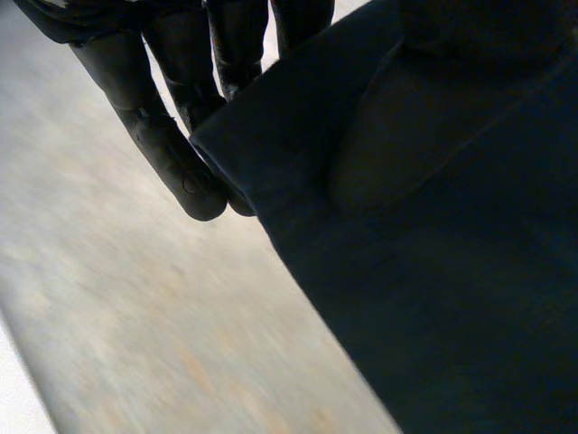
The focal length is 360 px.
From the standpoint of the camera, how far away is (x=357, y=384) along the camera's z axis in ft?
1.703

